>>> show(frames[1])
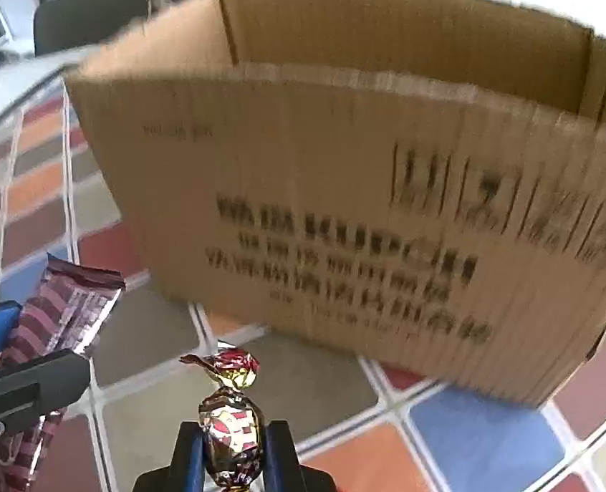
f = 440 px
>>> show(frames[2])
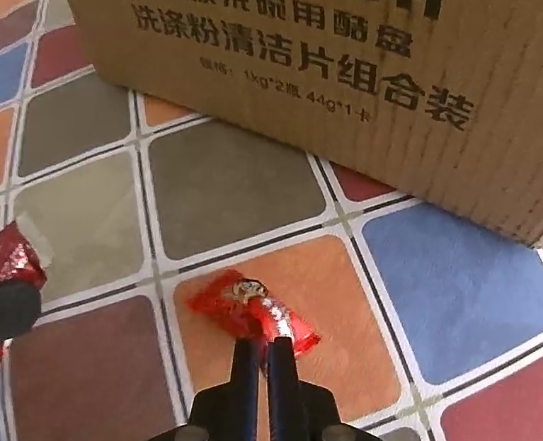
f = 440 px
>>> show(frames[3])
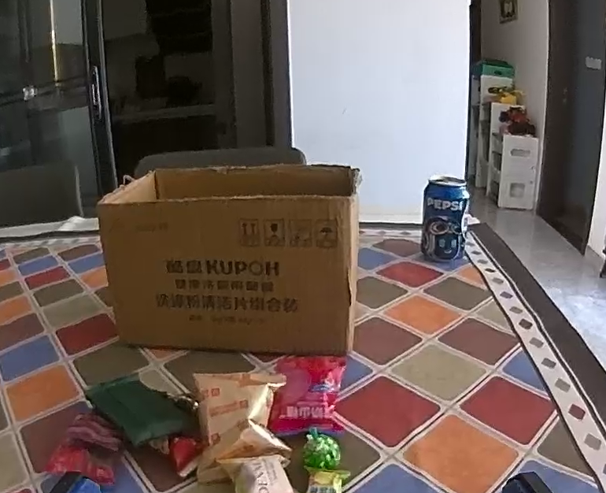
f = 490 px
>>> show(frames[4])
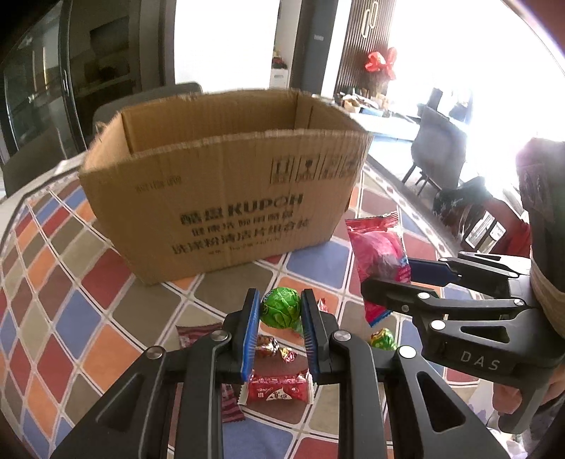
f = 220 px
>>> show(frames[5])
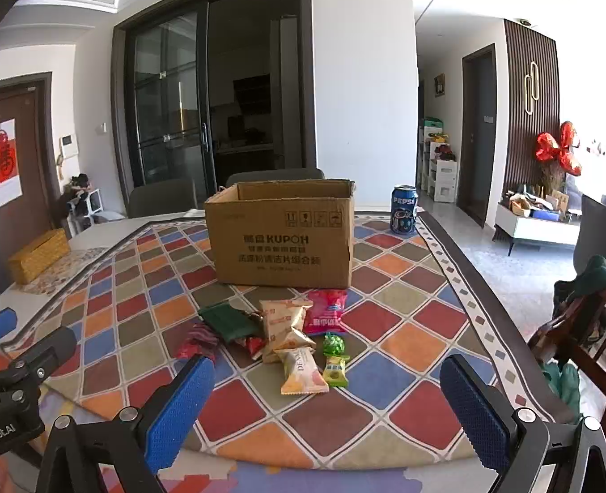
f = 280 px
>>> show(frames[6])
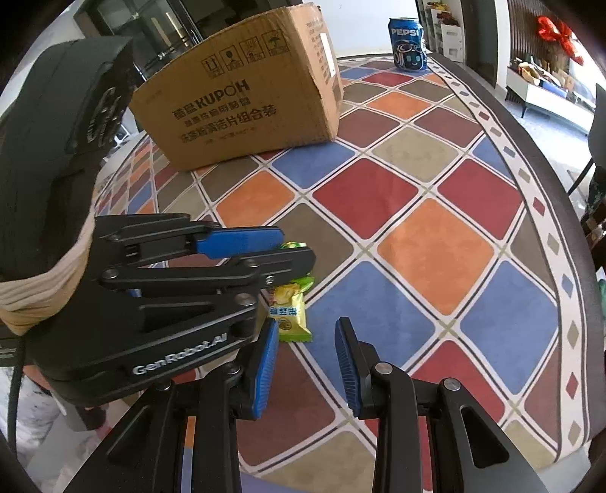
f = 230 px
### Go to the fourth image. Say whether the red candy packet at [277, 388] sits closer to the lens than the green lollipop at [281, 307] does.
No.

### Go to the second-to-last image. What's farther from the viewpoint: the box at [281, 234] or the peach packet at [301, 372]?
The box is further away.

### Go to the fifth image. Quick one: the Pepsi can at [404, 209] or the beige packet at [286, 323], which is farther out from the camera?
It would be the Pepsi can.

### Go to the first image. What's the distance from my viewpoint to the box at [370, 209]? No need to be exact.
About 15 cm from the camera.

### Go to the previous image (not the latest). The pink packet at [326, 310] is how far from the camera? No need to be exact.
About 35 cm.

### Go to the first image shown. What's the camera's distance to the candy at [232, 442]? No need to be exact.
Approximately 10 cm.

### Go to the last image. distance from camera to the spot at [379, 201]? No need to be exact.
17 cm, roughly.

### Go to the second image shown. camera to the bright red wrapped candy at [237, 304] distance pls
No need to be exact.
Estimated at 14 cm.

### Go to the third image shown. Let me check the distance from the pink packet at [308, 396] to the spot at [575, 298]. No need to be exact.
About 226 cm.

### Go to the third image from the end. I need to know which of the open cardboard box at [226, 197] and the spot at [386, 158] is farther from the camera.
The farther one is the spot at [386, 158].

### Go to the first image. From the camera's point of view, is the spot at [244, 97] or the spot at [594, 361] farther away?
The spot at [594, 361] is the farther one.

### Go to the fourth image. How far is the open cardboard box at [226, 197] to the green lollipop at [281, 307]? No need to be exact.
I'd say 9 cm.

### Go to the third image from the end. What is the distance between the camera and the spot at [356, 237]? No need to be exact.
It's 14 cm away.

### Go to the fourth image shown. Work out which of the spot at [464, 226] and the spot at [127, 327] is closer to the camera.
The spot at [127, 327] is closest.

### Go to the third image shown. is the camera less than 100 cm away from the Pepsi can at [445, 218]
Yes.

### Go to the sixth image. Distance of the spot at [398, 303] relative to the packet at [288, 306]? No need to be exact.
Best guess: 7 cm.

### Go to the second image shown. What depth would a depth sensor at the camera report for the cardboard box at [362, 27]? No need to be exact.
Approximately 11 cm.

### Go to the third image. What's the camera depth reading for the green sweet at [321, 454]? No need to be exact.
Approximately 30 cm.

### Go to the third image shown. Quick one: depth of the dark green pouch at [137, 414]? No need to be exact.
The dark green pouch at [137, 414] sits about 32 cm away.

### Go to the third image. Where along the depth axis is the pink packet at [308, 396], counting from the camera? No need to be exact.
The camera is 34 cm from the pink packet at [308, 396].

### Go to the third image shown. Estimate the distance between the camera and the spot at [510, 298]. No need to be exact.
The depth is 54 cm.

